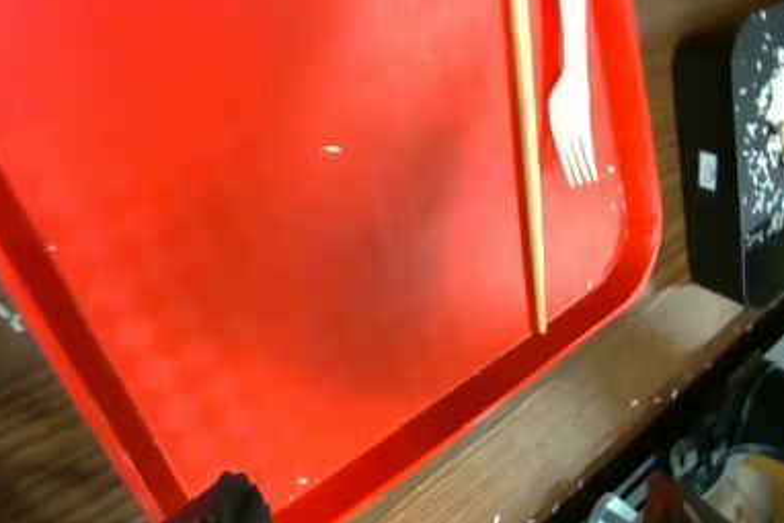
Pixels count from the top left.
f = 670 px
Q1. Which direction of camera yaw, right or left, would take the red tray at (263,279) farther from the middle of the image?
A1. right

Q2. Which side, left or right, should the arm veer to deliberately nudge the white fork at (569,97)?
A2. right

Q3. If someone looks at a mirrored copy of this photo, which side, left or right, should they search for the white fork at (569,97)?
A3. left

